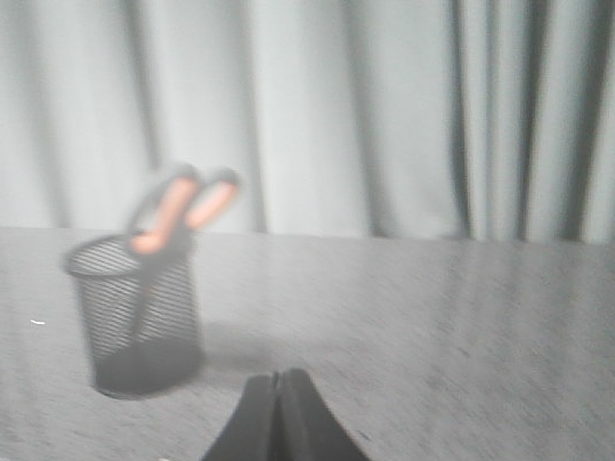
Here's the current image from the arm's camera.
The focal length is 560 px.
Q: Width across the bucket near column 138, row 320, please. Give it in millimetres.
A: Roughly 73 mm.
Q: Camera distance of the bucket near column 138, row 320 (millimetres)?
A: Roughly 364 mm.
